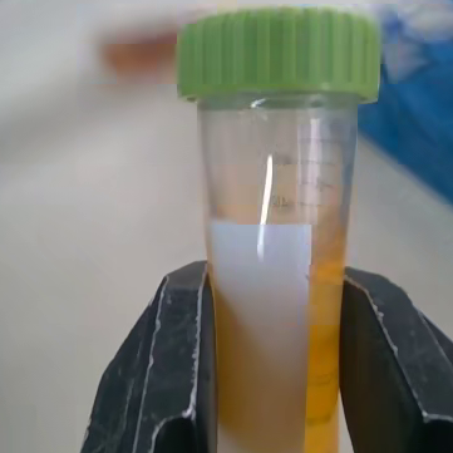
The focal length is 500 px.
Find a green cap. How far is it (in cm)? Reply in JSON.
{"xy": [294, 49], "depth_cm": 7.1}
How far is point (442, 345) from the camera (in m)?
0.067
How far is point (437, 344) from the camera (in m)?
0.068
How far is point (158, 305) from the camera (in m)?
0.076
